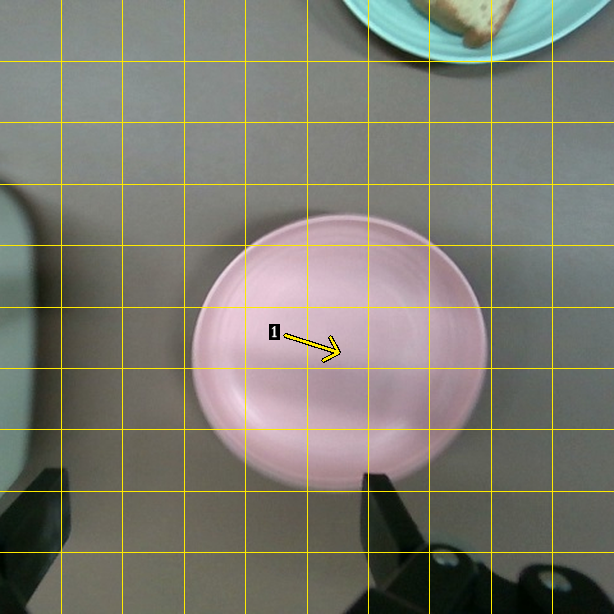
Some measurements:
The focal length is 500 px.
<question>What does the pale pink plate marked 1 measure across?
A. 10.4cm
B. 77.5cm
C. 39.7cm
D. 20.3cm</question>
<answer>D.</answer>
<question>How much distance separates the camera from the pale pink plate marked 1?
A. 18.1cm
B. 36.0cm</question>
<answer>B.</answer>
